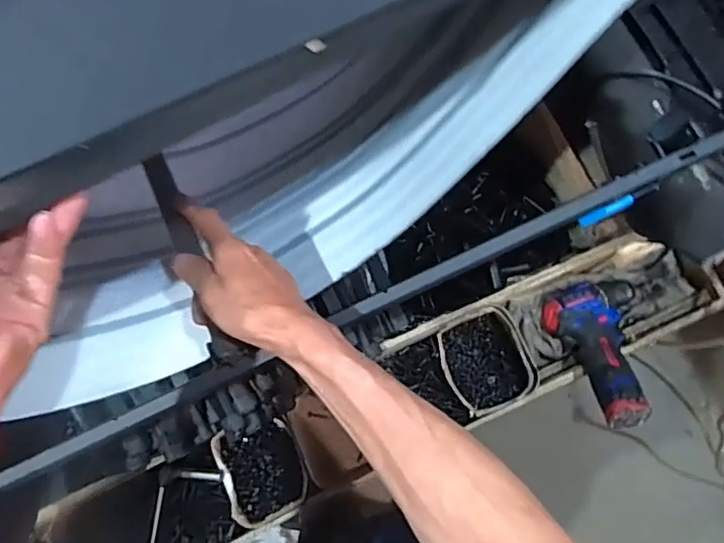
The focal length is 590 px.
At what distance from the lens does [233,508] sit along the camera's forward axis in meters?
0.758

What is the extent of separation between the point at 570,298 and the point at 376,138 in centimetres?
38.2

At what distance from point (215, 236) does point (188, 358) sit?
166 millimetres

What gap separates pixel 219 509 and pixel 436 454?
486 millimetres

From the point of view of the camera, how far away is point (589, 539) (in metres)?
1.373

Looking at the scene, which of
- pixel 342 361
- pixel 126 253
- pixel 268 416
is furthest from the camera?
pixel 268 416

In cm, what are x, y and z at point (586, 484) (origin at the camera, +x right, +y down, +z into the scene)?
(52.3, 48.9, 137.7)

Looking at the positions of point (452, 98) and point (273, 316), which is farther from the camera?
point (452, 98)

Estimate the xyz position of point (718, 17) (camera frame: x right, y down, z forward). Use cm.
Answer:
(36.9, -26.3, 57.1)

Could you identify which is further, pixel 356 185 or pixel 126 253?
pixel 126 253

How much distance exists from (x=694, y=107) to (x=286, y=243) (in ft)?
1.406

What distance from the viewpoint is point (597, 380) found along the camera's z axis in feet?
2.516

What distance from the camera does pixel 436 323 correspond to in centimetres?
77.5

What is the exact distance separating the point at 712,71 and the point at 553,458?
1.043 meters

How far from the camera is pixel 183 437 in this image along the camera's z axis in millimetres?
743

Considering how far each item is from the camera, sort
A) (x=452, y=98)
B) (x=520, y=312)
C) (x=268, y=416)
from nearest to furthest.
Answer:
(x=452, y=98)
(x=268, y=416)
(x=520, y=312)

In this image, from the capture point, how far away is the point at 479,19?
1.846ft

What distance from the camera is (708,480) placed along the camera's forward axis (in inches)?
51.57

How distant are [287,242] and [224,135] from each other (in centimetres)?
21.2

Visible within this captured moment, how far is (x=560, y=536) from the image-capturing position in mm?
354

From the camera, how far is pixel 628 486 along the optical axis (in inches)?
53.26

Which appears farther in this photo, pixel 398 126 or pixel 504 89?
pixel 398 126

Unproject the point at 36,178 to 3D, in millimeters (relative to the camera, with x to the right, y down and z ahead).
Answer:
(-195, -57, 358)
